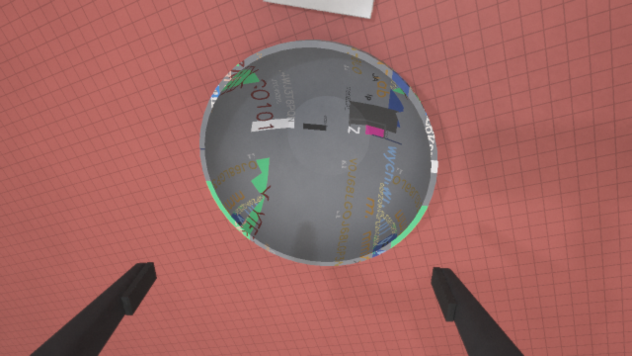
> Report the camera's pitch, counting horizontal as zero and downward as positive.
~63°
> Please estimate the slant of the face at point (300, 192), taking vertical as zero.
~51°
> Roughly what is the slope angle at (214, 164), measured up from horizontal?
~85°
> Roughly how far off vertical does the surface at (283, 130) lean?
~60°
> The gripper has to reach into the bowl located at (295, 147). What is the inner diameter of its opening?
~13.1 cm
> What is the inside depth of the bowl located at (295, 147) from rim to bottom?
~5.5 cm
